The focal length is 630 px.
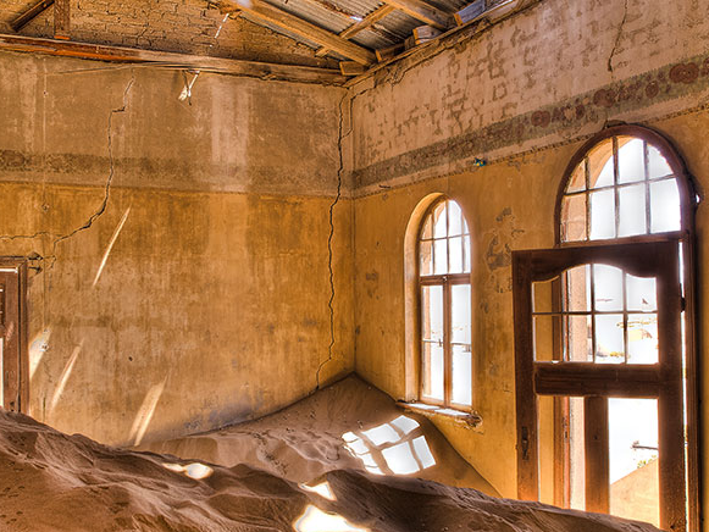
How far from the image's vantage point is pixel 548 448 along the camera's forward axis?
5663mm

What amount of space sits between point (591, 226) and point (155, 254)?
16.0 feet

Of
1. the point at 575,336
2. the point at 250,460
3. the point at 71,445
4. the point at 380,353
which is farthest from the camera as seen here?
the point at 380,353

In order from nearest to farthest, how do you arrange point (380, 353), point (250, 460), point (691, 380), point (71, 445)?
1. point (71, 445)
2. point (691, 380)
3. point (250, 460)
4. point (380, 353)

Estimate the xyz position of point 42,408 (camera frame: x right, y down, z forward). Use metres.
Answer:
(-3.49, 1.59, 6.94)

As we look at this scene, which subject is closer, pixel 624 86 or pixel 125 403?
pixel 624 86

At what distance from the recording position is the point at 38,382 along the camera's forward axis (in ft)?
22.8

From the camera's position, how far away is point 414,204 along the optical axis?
7533 millimetres

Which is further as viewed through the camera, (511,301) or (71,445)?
(511,301)

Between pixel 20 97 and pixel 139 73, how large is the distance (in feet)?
4.57

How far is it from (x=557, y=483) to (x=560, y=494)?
91 mm

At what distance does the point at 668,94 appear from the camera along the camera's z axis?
491 cm

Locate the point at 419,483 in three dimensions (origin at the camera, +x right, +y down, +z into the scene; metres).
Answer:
(0.32, 1.09, 3.23)

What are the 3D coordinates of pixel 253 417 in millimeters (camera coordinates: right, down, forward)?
(-1288, 1918, 8019)

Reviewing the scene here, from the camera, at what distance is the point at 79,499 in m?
2.20

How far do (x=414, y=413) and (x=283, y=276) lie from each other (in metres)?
2.40

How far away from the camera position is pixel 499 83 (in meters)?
6.42

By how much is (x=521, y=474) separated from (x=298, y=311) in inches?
147

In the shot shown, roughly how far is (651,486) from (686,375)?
5.04m

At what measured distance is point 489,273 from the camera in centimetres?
646

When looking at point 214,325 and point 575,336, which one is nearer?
point 575,336

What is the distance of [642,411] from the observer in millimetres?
10172

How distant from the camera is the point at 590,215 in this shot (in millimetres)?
5520
